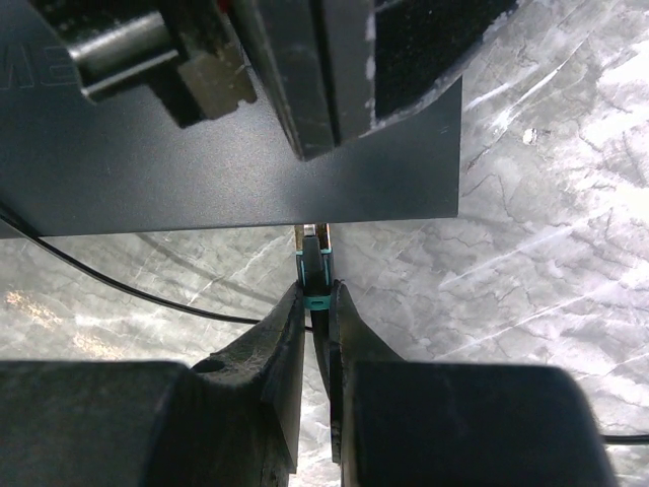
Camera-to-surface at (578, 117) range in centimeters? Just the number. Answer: 12.5
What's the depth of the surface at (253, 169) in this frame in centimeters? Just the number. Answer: 11.8
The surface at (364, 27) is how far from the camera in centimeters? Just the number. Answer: 3.6
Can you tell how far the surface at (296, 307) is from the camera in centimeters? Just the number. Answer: 11.6
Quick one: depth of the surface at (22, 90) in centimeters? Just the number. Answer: 11.1
